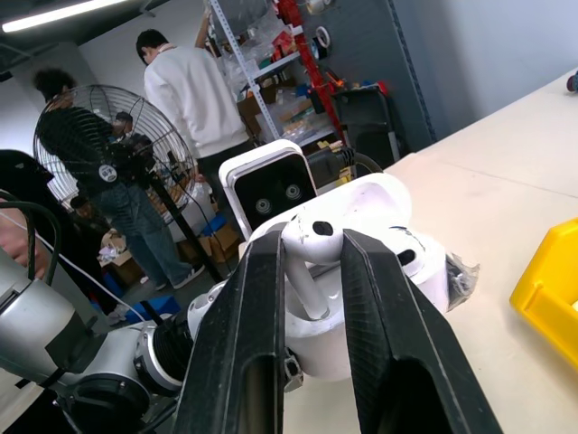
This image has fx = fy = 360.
- In this image, which is closer: the spot at pixel (421, 318) or the earbud @ (313, 236)?
- the spot at pixel (421, 318)
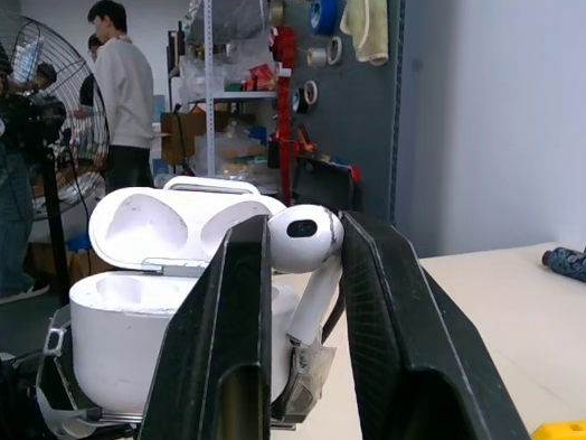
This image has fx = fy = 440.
- In this image, which is closer: the spot at pixel (489, 53) or the earbuds @ (304, 242)?
- the earbuds @ (304, 242)
